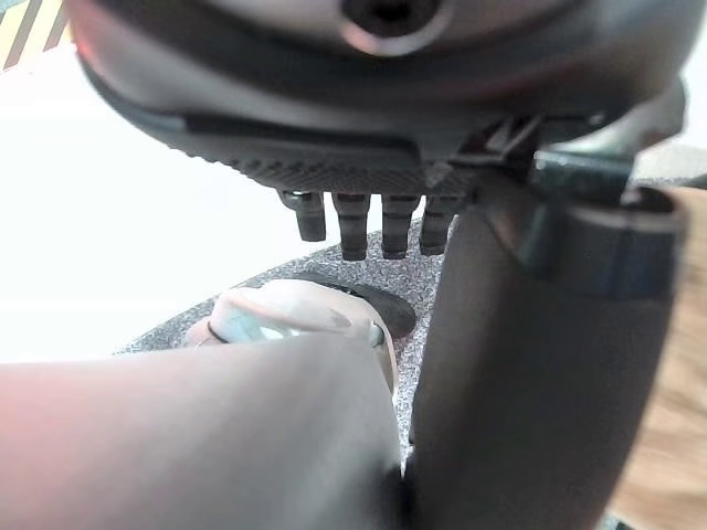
The estimated depth of the point at column 325, row 178 from the camera is 7.4 centimeters.
The estimated depth of the point at column 443, row 67 from the camera is 4.5 centimeters.
The estimated depth of the point at column 347, row 203 from the camera is 15.2 centimeters.
